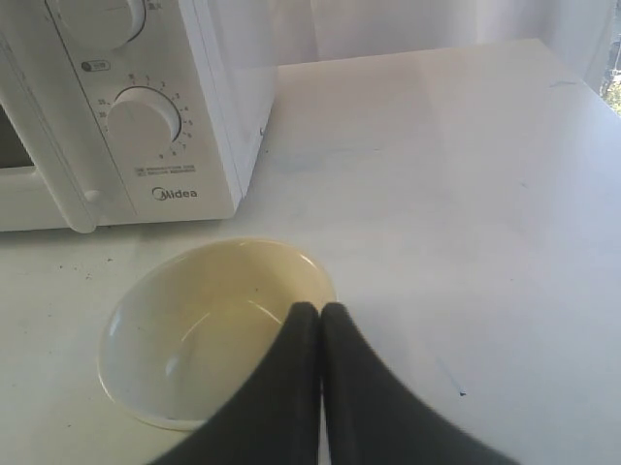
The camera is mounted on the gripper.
**Question:** Which of the point at column 165, row 178 and the point at column 363, row 130 is at the front, depth-wise?
**Answer:** The point at column 165, row 178.

**Question:** I'd like the distance from the camera to the point at column 551, row 160. Measure in metres.
**Answer:** 0.462 m.

**Question:** Can you tell how far the point at column 519, row 294 is from the camera in metres?
**Answer:** 0.334 m.

